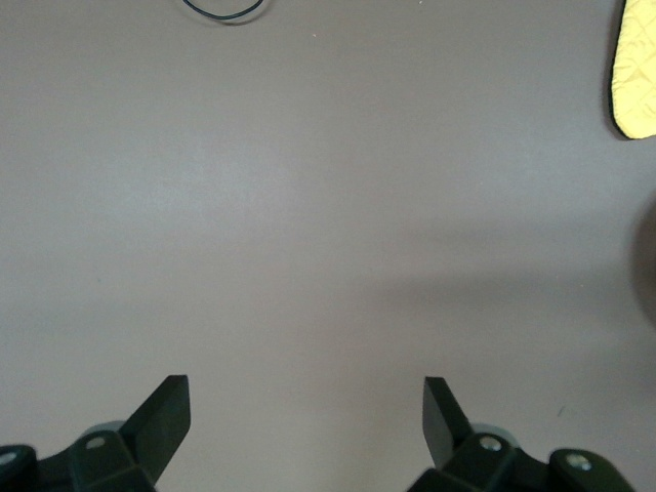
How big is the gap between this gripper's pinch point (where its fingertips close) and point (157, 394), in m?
0.059

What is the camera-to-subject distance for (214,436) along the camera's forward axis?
0.637 meters

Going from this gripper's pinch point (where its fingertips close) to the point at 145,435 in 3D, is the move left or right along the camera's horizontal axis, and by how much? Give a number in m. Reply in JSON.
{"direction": "left", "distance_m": 0.045}

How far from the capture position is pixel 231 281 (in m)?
0.606

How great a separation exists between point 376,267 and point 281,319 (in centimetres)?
16.6

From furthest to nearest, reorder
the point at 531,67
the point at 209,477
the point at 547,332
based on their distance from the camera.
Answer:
the point at 209,477 → the point at 547,332 → the point at 531,67

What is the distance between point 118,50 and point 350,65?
336mm

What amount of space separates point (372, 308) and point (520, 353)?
0.241 metres

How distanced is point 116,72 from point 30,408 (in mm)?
547

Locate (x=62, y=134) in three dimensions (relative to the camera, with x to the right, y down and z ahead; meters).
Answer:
(-0.400, -0.172, 0.585)

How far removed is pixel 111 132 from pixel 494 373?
0.687 meters

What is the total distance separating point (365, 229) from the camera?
59.2 cm

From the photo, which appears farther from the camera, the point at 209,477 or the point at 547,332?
the point at 209,477

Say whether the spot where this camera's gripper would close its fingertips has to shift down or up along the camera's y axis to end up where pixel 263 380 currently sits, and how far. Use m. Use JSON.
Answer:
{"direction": "down", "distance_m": 0.143}

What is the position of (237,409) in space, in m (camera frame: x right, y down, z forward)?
(-0.150, 0.254, 0.631)

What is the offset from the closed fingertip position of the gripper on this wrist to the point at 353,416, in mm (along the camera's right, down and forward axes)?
(45, 201, 464)

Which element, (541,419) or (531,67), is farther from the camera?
(541,419)

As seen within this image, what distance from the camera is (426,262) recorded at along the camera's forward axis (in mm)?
597

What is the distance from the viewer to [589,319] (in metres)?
0.604

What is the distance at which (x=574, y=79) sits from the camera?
56.4cm

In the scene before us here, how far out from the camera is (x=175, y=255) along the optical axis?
1.979 ft

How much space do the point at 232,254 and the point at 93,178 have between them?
0.775 ft

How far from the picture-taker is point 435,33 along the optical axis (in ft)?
1.837

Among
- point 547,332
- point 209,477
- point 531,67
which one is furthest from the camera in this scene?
point 209,477

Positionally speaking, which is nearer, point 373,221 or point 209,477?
point 373,221

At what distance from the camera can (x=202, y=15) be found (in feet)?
1.846

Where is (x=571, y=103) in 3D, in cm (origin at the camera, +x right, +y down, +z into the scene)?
(34.6, -21.3, 56.8)
